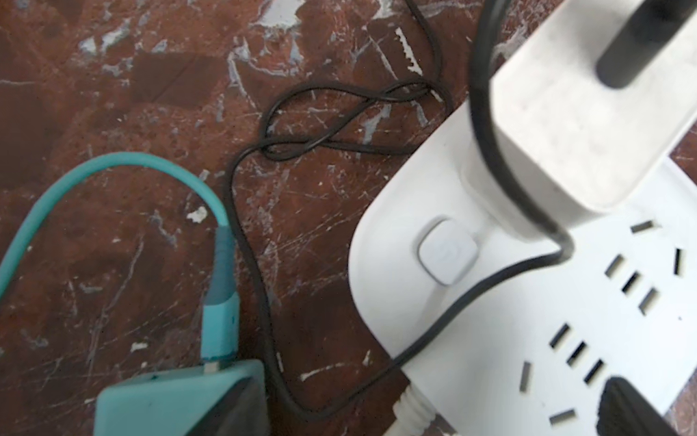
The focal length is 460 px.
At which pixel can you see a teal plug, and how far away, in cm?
(163, 417), 14.3 cm

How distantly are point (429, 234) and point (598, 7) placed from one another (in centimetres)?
7.3

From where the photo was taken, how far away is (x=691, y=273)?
4.84 inches

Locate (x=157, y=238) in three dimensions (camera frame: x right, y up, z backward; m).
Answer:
(-0.063, -0.005, -0.174)

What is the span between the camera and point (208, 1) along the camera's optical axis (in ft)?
0.588

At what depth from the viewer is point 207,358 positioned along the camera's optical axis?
15.0cm

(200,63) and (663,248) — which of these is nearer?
(663,248)

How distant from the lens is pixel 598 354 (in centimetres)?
12.5

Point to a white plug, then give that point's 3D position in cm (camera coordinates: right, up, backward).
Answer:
[561,118], at (3.8, 1.6, -7.5)

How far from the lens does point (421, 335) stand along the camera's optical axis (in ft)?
0.430

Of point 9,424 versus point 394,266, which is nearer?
point 394,266

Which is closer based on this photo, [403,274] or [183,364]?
[403,274]

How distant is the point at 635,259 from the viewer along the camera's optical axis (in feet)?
0.412

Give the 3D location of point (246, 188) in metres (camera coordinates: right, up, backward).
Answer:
(-0.034, 0.011, -0.172)

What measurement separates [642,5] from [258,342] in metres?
0.146

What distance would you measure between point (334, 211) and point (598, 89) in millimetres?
107

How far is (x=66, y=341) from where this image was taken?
0.575 feet

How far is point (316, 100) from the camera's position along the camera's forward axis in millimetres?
172

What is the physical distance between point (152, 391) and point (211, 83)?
95mm

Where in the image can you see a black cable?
(649,33)
